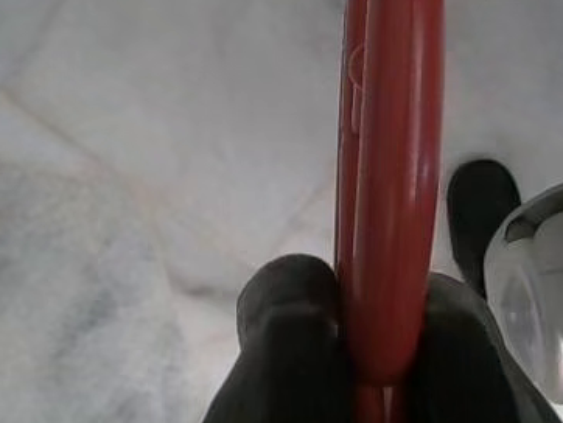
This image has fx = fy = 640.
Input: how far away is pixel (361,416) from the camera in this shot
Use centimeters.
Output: about 6.9 centimeters
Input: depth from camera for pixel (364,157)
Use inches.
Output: about 2.6 inches
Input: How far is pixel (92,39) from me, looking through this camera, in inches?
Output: about 26.0 inches
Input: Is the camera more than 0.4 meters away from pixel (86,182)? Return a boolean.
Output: true
